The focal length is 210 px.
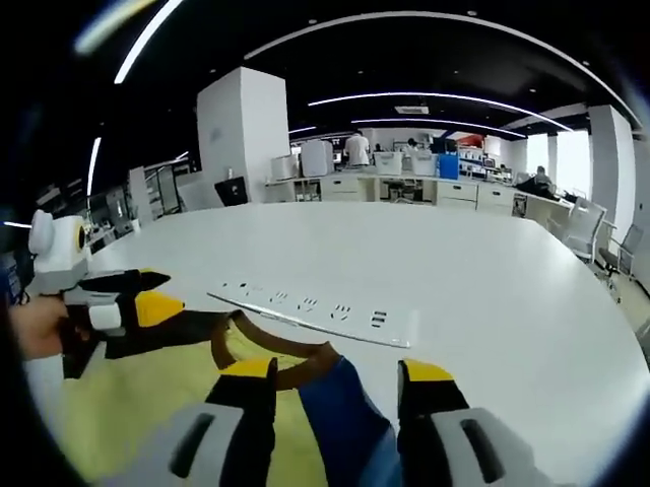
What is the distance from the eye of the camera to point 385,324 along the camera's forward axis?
214mm

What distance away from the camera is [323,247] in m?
0.41

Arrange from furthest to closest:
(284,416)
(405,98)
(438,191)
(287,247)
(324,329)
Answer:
(405,98)
(438,191)
(287,247)
(324,329)
(284,416)

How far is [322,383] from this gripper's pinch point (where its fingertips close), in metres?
0.05

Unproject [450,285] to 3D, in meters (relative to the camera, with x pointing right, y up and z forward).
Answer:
(0.158, -0.035, 0.262)

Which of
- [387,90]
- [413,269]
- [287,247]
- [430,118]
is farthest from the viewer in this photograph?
[430,118]

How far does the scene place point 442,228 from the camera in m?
0.47

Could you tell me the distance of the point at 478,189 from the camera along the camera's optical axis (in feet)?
4.96

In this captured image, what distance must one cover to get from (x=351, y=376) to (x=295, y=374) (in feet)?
0.16

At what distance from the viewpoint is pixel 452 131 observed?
4.34 m

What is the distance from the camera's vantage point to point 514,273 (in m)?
0.26

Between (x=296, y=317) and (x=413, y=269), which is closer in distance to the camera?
(x=296, y=317)

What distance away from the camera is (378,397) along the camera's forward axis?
0.457 feet

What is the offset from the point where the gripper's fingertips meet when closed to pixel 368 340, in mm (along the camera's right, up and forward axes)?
(21, -23, 69)

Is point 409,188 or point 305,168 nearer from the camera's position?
point 305,168

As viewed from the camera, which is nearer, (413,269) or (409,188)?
(413,269)

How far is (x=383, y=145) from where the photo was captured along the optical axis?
5224mm

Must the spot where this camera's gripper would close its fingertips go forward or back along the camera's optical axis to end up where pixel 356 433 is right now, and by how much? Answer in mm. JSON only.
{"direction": "back", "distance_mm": 20}

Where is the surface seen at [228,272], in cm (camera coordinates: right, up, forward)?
(-19.1, -2.2, 34.7)

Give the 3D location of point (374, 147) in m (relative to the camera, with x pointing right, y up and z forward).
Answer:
(1.091, 3.151, 5.309)

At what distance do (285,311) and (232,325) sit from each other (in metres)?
0.07

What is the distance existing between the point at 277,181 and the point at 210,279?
2.15 meters

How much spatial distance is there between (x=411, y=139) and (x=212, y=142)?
190.05 inches

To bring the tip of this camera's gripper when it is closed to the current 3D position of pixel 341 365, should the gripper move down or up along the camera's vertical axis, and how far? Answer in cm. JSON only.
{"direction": "down", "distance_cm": 3.4}

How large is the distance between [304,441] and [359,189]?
6.840 ft

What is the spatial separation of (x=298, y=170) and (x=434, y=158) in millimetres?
1453

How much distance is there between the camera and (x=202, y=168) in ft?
7.75
